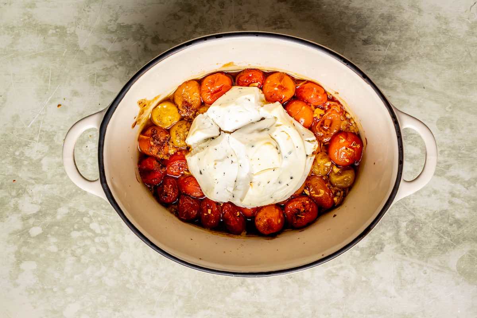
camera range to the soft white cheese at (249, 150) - 0.403 meters
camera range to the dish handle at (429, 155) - 0.367 meters
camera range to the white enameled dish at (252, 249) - 0.420 meters
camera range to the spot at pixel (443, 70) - 0.454 meters
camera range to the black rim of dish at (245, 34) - 0.365 meters
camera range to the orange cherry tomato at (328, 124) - 0.438 meters
